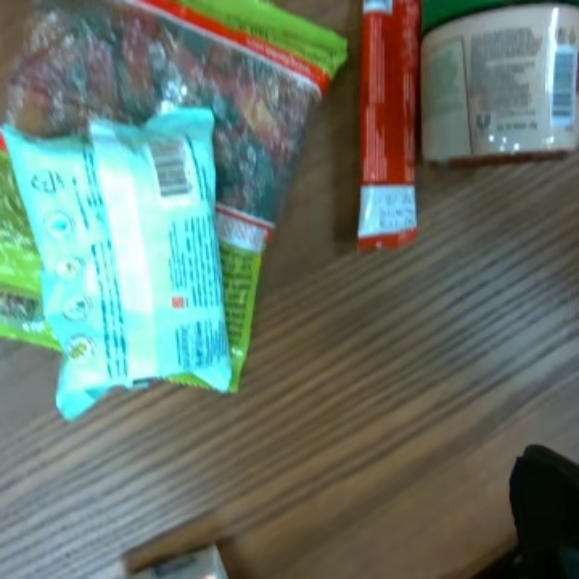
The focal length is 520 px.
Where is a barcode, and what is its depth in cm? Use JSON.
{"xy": [169, 151], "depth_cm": 20.7}
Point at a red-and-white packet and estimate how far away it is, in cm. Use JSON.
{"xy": [388, 222], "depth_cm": 26.1}
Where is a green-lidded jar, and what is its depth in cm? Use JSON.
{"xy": [502, 45], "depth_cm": 21.0}
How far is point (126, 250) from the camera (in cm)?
21.3
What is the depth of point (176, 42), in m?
0.214
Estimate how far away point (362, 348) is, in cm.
28.6
